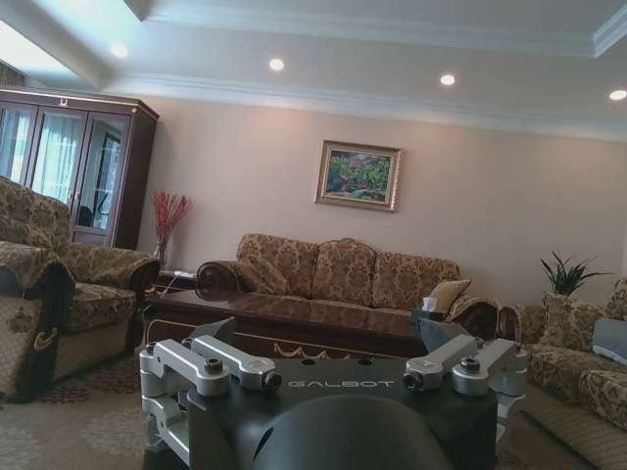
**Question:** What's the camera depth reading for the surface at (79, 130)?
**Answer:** 3.70 m

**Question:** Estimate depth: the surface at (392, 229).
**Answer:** 3.81 m

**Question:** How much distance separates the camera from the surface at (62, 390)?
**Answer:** 1.82 m

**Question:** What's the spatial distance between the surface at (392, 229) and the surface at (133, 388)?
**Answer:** 2.69 m

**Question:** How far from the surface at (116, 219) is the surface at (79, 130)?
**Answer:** 0.96 m

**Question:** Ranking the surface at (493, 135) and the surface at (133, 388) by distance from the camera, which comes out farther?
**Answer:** The surface at (493, 135)

